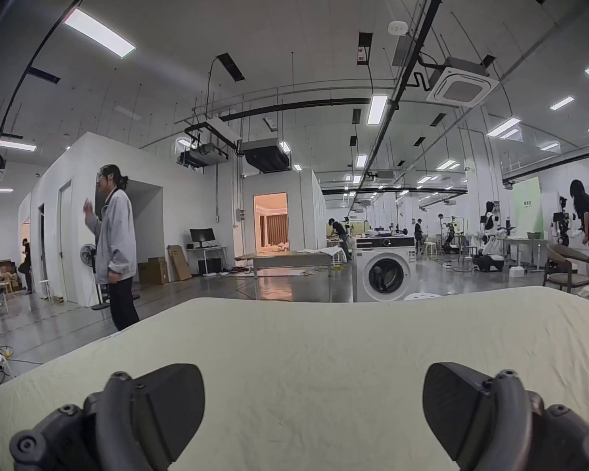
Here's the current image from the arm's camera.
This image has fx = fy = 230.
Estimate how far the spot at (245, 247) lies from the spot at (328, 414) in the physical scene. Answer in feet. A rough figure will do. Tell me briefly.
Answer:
My estimate is 24 feet.
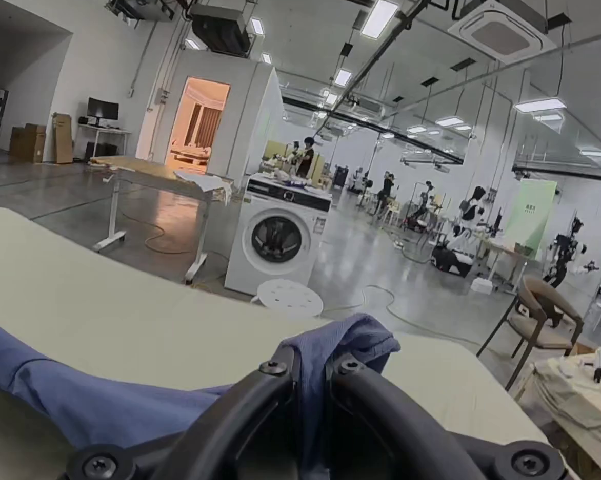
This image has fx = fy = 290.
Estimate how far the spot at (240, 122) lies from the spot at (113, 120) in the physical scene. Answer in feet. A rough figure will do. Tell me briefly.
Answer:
My estimate is 10 feet.
